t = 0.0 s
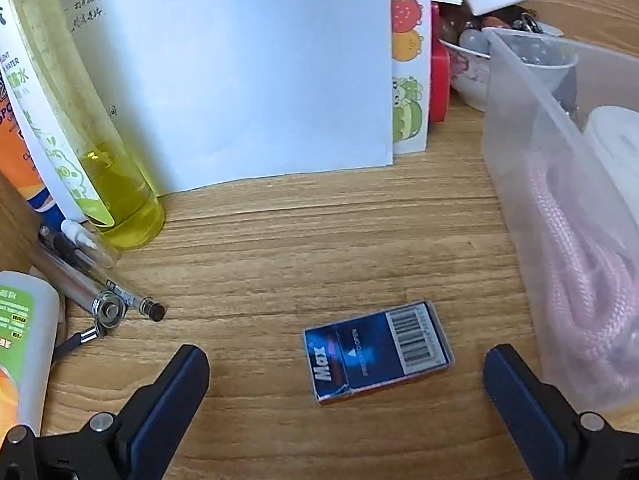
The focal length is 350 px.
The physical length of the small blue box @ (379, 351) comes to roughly 0.048 m.
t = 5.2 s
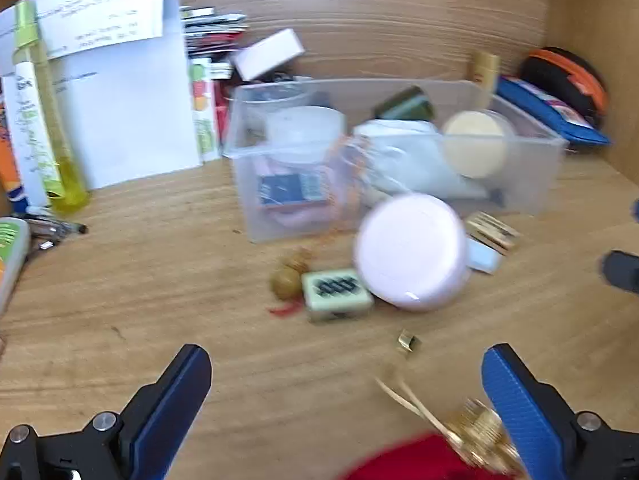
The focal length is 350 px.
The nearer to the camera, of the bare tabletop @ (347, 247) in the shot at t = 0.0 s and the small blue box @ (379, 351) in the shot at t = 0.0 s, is the small blue box.
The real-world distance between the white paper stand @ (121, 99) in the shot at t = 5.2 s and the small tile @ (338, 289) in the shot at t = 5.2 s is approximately 0.274 m.
